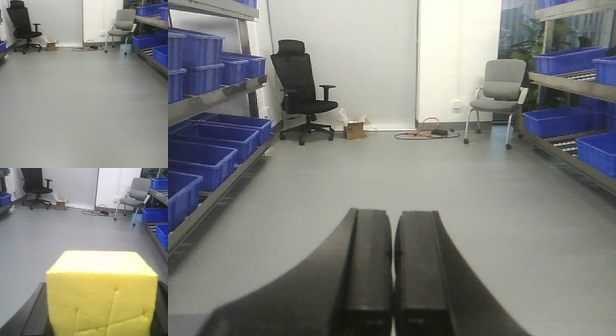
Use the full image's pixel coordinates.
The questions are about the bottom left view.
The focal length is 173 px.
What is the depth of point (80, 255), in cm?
9.5
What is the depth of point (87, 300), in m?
0.08
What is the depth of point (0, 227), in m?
2.56
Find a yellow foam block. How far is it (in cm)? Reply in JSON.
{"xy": [100, 294], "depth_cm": 7.9}
